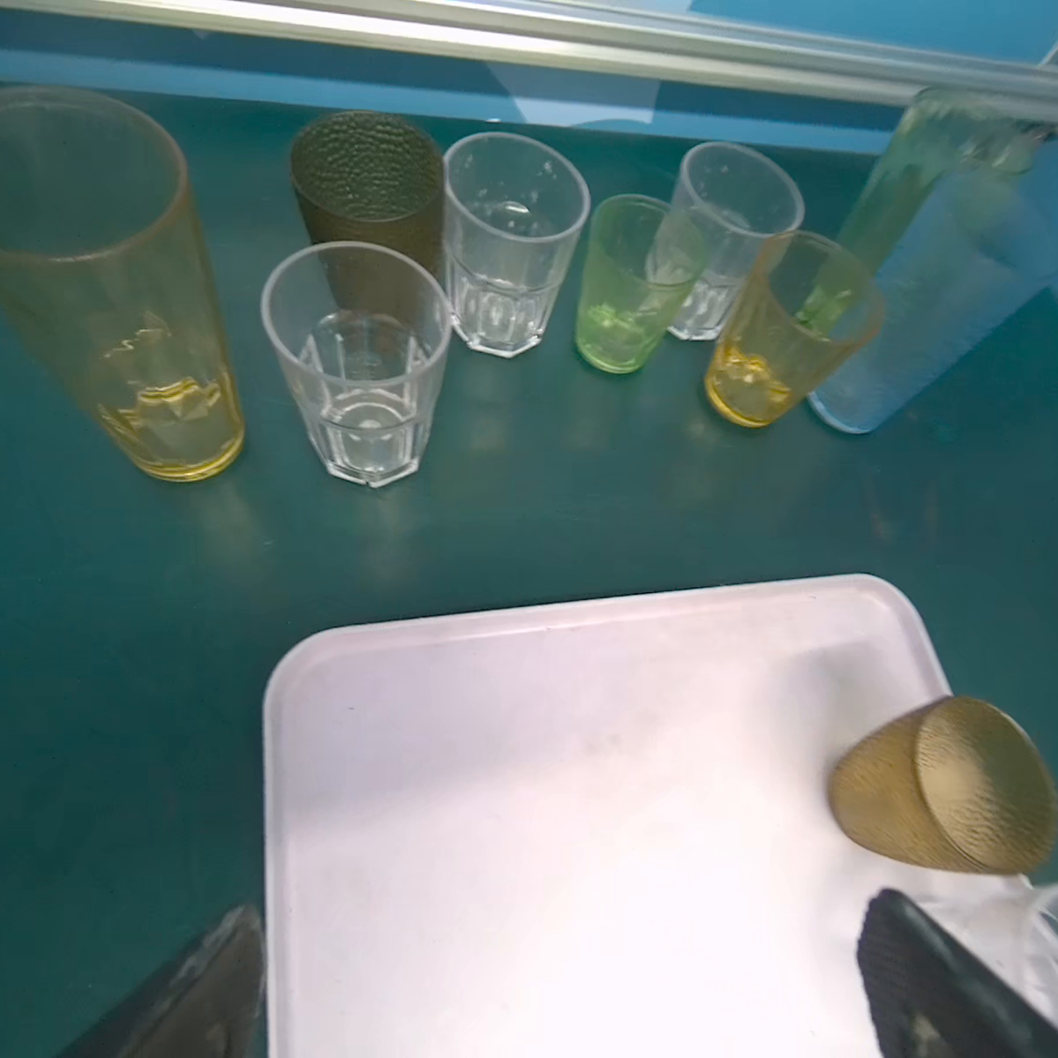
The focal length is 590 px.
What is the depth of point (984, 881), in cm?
33.0
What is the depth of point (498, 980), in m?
0.26
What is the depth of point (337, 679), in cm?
29.0
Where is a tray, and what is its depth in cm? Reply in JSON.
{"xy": [563, 866], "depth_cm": 28.3}
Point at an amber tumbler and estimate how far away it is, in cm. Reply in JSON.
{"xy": [363, 160], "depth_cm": 32.1}
